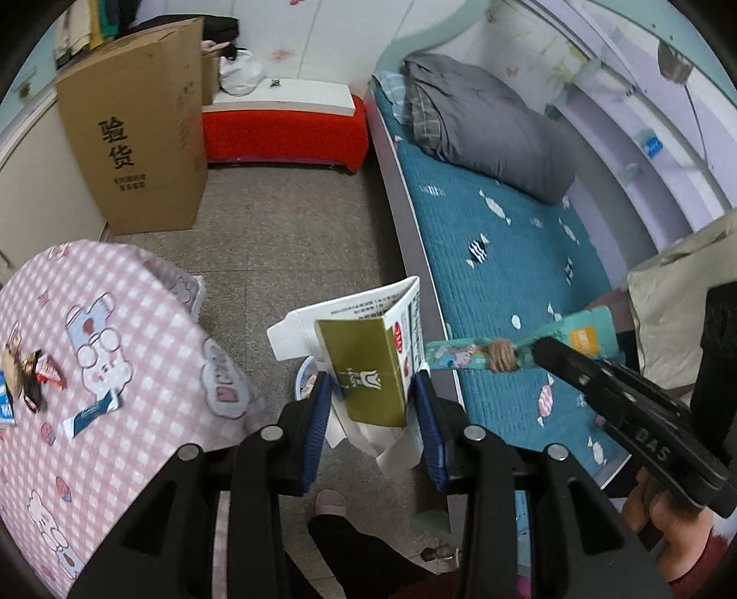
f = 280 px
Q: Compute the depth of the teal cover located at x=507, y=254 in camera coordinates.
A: Its depth is about 881 millimetres.
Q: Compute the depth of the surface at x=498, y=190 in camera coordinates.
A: Its depth is about 1044 millimetres.
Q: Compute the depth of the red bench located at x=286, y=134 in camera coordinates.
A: Its depth is about 1055 millimetres.
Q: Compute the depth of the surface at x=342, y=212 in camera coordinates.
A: Its depth is about 1283 millimetres.
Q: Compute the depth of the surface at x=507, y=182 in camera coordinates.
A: Its depth is about 1082 millimetres.
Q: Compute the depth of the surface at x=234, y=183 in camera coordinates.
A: Its depth is about 1166 millimetres.
